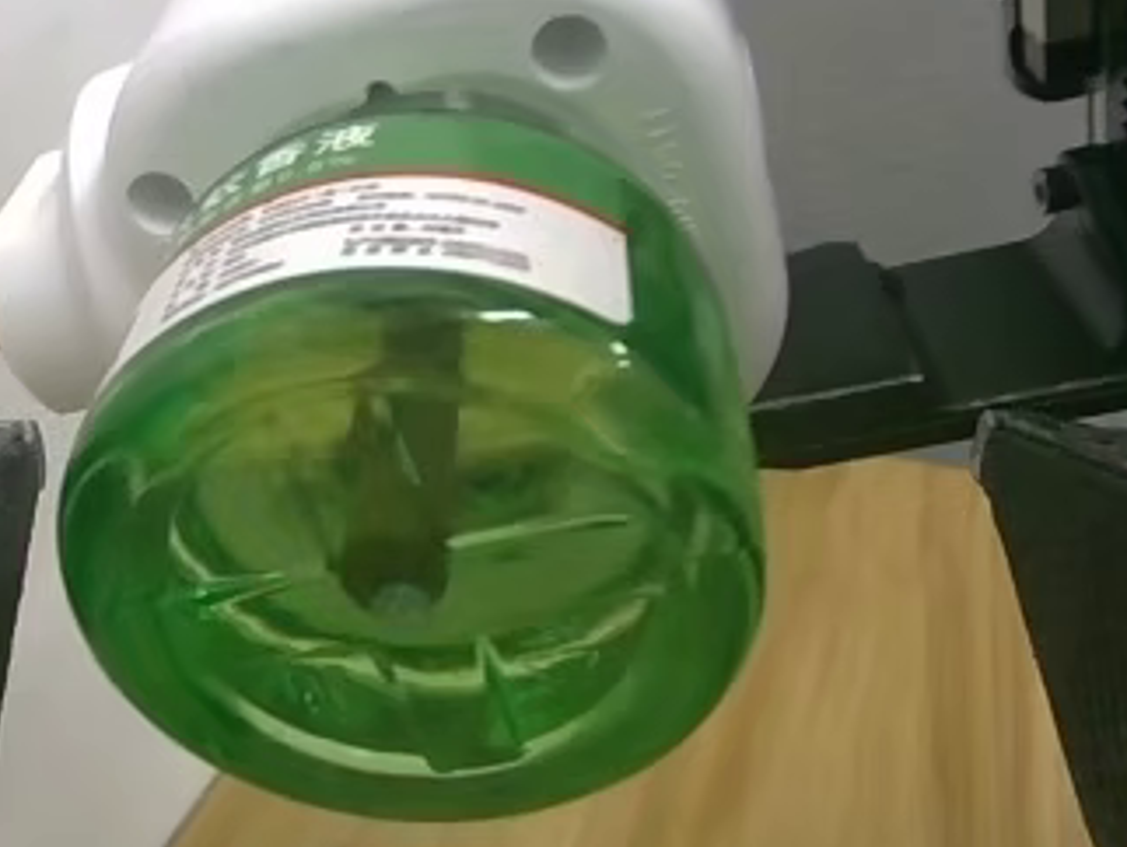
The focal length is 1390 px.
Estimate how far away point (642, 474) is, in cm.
8.3
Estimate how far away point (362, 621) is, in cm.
9.1
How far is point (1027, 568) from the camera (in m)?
0.10
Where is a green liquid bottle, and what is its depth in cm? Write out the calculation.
Position in the image: (414, 502)
Opposite edges: (411, 113), (411, 817)
Apparent size = 817 − 113 = 704 px
Physical size ≈ 4.8 cm
Depth = focal length × physical size / apparent size = 1390 × 4.8 / 704 = 9.5 cm
